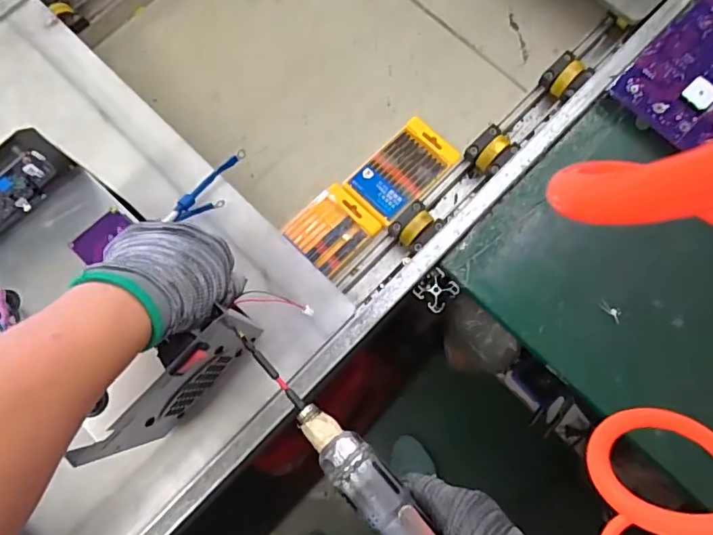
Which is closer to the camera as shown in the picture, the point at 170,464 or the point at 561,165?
the point at 170,464

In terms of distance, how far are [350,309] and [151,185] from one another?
276mm

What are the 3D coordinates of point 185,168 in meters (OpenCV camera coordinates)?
(-0.206, -0.119, 0.624)

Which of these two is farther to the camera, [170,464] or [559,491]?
[559,491]

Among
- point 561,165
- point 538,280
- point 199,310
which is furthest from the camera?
point 561,165

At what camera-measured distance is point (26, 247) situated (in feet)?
1.617

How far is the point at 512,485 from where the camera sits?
1.188m

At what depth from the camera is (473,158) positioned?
649 millimetres

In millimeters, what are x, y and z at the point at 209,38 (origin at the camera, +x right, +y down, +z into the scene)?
(-227, -353, 803)

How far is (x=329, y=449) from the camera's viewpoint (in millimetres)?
404

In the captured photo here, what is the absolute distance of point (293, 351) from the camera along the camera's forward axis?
567 mm

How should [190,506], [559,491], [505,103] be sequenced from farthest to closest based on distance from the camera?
[559,491] → [505,103] → [190,506]

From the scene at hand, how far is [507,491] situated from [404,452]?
0.813ft

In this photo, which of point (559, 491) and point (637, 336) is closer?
point (637, 336)

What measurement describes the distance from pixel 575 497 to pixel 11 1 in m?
1.324

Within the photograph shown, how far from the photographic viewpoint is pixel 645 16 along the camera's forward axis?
660 mm

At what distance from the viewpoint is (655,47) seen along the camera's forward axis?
0.625 metres

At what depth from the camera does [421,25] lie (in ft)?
2.510

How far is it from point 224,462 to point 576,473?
2.885 feet

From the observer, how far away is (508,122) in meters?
0.682

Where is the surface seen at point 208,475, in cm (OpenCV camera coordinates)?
(-15.2, 21.4, 53.4)

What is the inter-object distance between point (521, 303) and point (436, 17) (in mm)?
457

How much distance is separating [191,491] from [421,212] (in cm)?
39.2
